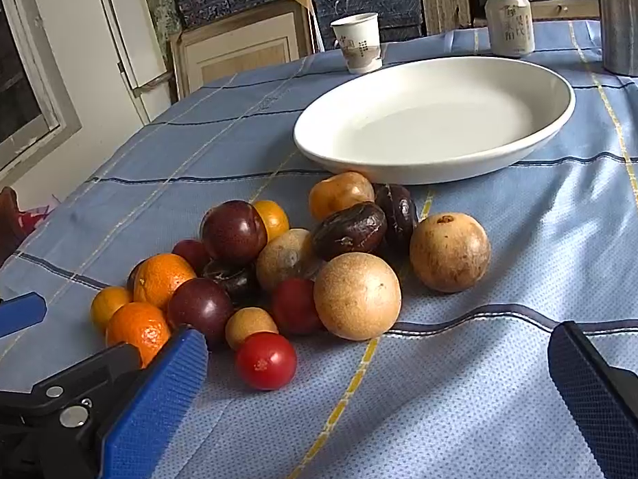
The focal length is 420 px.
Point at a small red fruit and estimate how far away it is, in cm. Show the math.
Location: (294, 314)
Opposite edges: (288, 279), (300, 335)
Size in pixels = sqrt((300 - 288)^2 + (335 - 279)^2) = 57 px
Physical size ≈ 3.0 cm
Distance = focal length * physical size / size in pixels = 420 * 3.0 / 57 = 22.1 cm
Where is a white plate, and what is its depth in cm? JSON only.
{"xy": [446, 119], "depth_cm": 40.2}
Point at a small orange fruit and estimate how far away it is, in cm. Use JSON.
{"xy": [138, 323], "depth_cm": 19.6}
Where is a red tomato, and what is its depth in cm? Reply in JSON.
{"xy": [264, 357], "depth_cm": 18.4}
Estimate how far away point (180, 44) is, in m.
1.526
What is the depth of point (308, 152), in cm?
33.1
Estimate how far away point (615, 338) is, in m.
0.174
